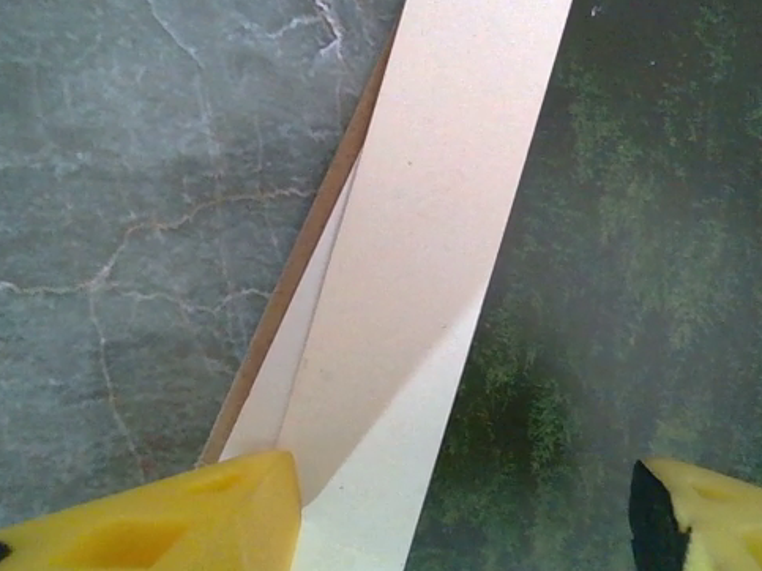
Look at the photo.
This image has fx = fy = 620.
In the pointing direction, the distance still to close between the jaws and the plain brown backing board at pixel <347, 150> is 22mm.
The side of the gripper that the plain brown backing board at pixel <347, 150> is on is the left.
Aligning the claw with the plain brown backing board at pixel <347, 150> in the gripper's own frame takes 18mm left and 47mm up.
